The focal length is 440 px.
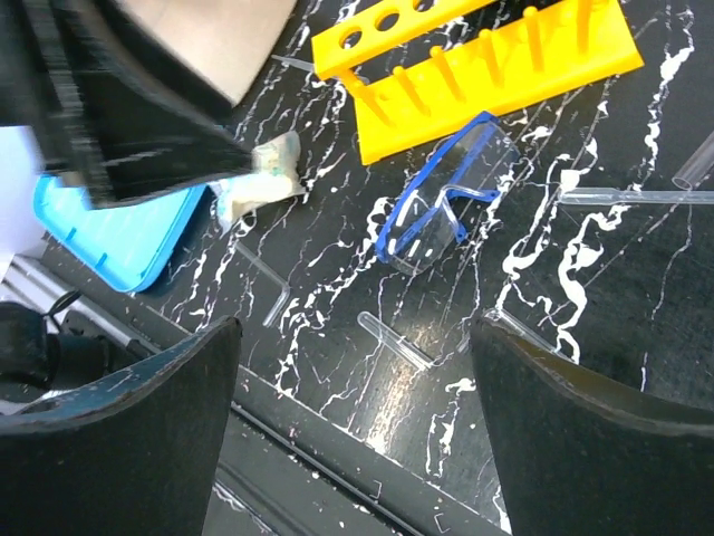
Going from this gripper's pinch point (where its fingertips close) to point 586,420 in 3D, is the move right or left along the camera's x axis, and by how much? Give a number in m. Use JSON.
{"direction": "right", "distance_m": 0.040}

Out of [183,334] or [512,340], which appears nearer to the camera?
[512,340]

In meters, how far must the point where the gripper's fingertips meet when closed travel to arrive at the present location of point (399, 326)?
0.22

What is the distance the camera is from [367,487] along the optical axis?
360 mm

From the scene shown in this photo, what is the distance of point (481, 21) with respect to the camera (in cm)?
40.1

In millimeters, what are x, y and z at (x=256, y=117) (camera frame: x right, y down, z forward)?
(-123, -180, 507)

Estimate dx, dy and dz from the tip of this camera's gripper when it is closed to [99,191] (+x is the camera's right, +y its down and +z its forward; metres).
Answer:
(-0.120, -0.057, 0.053)

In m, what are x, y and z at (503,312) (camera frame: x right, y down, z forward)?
(0.107, 0.030, 0.330)

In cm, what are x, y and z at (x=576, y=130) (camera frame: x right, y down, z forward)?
(16.8, -11.1, 33.9)

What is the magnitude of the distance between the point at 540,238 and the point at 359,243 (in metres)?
0.15

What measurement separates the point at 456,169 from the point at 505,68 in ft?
0.33

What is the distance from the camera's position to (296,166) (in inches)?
17.58

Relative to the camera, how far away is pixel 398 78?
336 mm

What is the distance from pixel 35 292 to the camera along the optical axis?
24.82 inches

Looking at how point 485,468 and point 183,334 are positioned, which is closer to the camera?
point 485,468

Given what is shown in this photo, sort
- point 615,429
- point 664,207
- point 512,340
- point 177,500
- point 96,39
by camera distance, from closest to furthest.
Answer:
point 615,429, point 177,500, point 512,340, point 96,39, point 664,207

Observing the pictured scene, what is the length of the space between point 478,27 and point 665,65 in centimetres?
16.0

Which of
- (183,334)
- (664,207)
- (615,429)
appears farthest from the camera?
(183,334)

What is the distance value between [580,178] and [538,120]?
0.205 feet

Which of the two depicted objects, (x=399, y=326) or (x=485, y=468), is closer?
(x=485, y=468)

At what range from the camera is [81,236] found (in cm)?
59.9

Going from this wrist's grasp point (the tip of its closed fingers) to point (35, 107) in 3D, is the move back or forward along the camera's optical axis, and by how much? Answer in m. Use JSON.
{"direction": "forward", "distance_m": 0.032}

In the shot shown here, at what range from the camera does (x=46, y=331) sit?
445mm

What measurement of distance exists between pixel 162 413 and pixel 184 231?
465mm

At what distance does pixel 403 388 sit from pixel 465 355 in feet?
0.19

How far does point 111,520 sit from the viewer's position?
73mm

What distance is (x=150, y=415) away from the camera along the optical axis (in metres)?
0.08
